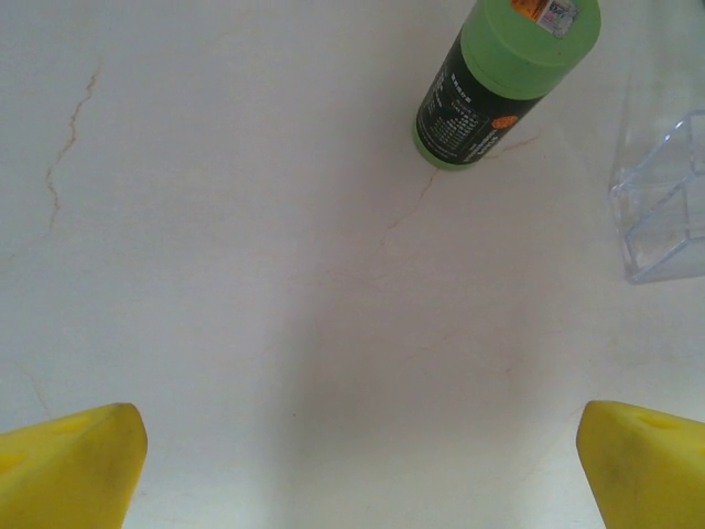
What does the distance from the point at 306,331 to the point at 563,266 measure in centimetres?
16.1

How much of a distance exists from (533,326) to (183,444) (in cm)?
20.5

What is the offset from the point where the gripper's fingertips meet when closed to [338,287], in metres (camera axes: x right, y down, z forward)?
(-0.010, -0.022, 0.151)

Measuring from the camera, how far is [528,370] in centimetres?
25.2

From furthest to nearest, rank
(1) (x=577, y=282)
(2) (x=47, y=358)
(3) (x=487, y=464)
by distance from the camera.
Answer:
(1) (x=577, y=282) → (3) (x=487, y=464) → (2) (x=47, y=358)

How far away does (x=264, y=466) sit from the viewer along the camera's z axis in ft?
0.734

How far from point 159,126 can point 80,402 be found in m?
0.154

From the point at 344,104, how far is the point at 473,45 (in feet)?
0.339

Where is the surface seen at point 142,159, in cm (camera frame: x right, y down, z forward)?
(-11.8, -5.9, 24.2)

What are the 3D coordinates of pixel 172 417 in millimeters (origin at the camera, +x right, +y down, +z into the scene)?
(-93, 79, 221)

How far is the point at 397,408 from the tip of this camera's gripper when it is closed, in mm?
153

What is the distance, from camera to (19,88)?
0.784 feet

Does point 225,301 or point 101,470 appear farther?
point 225,301

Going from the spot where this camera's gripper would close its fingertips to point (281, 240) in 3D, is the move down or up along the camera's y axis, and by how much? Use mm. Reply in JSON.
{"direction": "up", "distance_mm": 48}

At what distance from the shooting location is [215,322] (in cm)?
23.2

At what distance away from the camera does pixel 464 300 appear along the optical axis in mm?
253

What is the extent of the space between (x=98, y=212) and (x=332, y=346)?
0.147 m

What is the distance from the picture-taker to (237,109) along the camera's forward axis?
9.99 inches

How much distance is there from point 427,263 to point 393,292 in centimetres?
2.7

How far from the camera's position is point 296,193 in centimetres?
25.0

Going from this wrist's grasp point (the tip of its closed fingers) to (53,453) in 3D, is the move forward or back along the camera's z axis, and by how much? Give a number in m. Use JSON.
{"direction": "back", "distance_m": 0.023}

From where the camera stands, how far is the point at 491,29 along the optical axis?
0.538 ft

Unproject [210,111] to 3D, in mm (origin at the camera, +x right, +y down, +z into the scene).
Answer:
(-83, -89, 251)

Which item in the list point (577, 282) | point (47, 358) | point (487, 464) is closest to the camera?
point (47, 358)

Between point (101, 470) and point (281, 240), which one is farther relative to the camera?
point (281, 240)

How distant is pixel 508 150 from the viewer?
274mm
